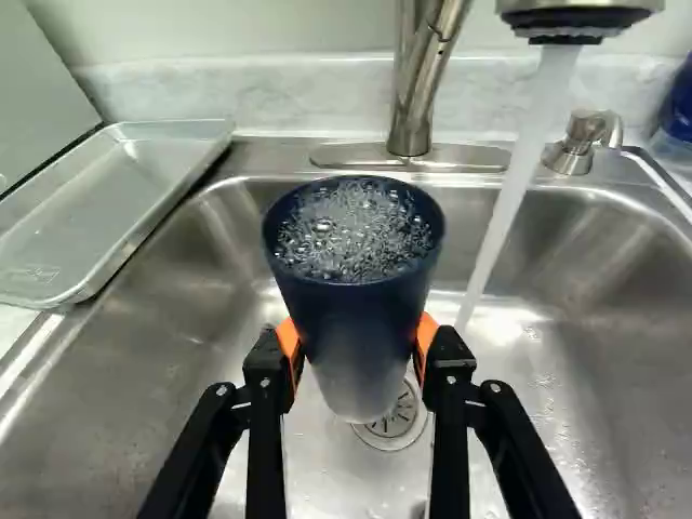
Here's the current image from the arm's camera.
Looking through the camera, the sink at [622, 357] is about 287 mm away.
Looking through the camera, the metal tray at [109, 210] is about 339 mm away.
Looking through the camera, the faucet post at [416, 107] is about 263 mm away.
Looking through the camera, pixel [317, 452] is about 330 mm away.
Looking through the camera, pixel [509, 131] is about 363 mm away.
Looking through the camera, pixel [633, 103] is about 314 mm away.
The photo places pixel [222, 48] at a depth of 358 mm.
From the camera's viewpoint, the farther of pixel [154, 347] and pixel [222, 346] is pixel [222, 346].
